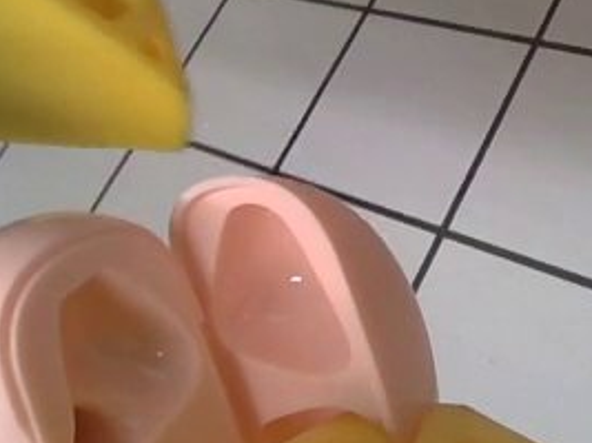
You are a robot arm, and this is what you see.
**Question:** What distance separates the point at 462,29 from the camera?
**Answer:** 41.4 cm.

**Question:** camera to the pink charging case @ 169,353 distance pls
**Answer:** 9.0 cm.

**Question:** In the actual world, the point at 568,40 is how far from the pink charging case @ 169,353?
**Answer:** 33.5 cm.

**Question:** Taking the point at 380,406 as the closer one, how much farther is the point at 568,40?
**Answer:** 29.7 cm.

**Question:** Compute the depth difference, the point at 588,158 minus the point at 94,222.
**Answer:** 26.8 cm.

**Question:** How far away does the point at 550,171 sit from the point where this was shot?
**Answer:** 35.9 cm.

